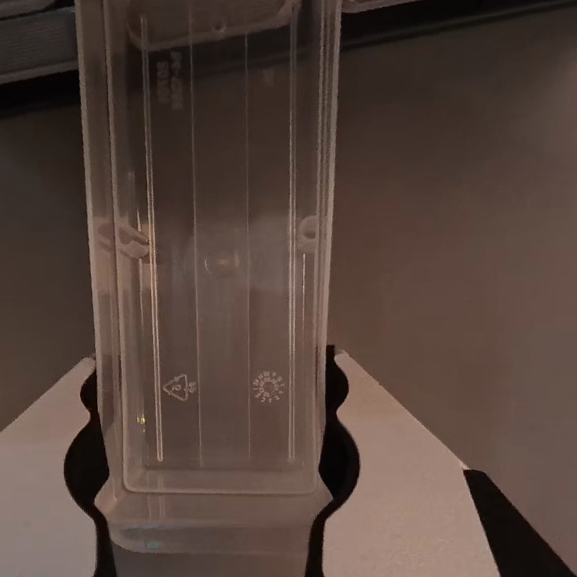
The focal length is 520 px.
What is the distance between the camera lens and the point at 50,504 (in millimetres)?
75

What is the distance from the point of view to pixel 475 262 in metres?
0.25

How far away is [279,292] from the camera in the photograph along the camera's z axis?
0.519 ft

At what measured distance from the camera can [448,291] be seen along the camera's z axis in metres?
0.25

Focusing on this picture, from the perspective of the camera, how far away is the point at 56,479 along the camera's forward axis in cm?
8.0

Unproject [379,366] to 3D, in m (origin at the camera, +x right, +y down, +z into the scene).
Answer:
(0.041, 0.039, 0.246)

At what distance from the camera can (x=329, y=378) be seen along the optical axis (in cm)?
12.8

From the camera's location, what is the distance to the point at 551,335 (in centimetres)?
25.4

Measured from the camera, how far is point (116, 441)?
0.434ft

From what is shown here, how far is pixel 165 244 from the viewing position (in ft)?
0.52
